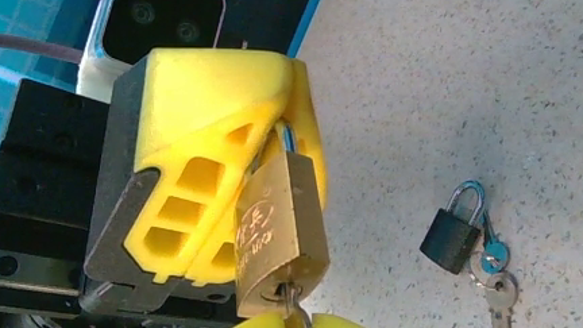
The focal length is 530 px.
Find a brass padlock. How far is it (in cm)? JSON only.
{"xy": [282, 251], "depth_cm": 9.2}
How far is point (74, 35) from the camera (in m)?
0.682
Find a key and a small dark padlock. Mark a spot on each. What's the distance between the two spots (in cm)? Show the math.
Key: pixel (501, 289), depth ~ 25.8 cm
Small dark padlock: pixel (450, 239), depth ~ 28.9 cm
Offset across the image ~ 2.5 cm
Depth offset = 28.9 - 25.8 = 3.1 cm
Distance = sqrt(offset across the image**2 + depth offset**2) = sqrt(2.5**2 + 3.1**2) = 4.0 cm
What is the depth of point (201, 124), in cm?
11.5
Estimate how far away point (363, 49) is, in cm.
51.8
